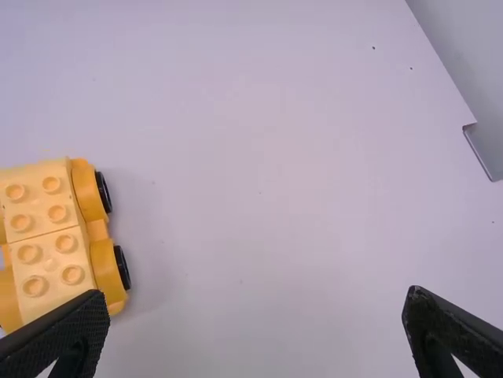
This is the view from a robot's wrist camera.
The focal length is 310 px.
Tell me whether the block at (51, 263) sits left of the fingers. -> Yes.
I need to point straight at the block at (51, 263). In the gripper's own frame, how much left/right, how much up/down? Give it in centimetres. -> 9.8 centimetres left / 2.2 centimetres down.
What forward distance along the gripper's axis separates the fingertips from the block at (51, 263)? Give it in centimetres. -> Approx. 4.7 centimetres.
